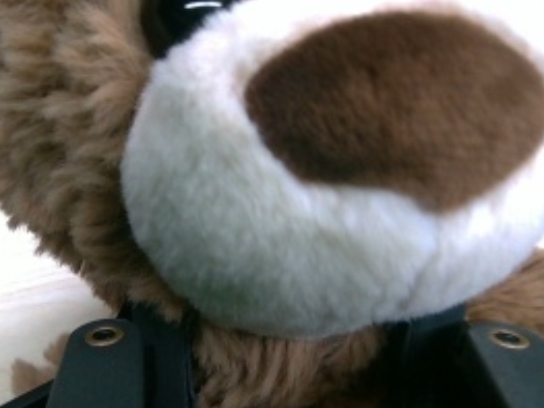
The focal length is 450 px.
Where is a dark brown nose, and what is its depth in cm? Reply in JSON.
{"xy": [398, 102], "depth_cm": 5.7}
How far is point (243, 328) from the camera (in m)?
0.075
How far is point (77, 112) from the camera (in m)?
0.072
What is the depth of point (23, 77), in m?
0.073
